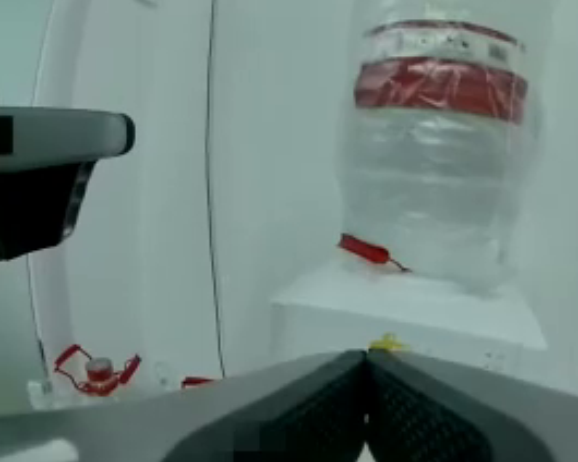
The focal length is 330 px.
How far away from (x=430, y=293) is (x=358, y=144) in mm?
210

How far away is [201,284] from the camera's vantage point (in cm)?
86.6

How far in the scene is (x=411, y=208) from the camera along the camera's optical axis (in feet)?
1.219

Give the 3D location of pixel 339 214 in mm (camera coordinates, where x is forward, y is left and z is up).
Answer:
(654, -99, 32)

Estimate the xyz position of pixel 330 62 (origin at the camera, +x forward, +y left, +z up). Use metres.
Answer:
(0.621, -0.076, 0.349)

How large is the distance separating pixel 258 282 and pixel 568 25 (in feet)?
2.764

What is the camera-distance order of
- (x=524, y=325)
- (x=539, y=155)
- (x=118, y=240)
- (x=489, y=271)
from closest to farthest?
(x=524, y=325) < (x=489, y=271) < (x=539, y=155) < (x=118, y=240)

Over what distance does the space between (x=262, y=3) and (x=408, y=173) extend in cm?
61.7

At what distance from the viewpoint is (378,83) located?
1.120 ft

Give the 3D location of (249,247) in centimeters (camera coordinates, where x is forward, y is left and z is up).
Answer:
(77.5, 9.1, -3.8)

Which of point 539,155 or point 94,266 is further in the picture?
point 94,266

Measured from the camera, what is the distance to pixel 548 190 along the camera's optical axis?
0.453 m

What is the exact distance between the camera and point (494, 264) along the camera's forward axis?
0.346 metres

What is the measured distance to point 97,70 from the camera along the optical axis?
2.551 ft

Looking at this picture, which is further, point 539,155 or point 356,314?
point 539,155

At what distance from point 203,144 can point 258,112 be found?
0.176 m

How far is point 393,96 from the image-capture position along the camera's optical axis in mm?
330

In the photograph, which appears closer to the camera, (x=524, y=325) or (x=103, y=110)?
(x=524, y=325)

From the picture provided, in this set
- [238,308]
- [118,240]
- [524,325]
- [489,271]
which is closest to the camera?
[524,325]

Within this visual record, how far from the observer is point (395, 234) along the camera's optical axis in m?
0.397

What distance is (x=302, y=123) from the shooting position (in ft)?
2.198

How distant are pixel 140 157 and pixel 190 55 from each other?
1.064 feet

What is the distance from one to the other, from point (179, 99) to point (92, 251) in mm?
473
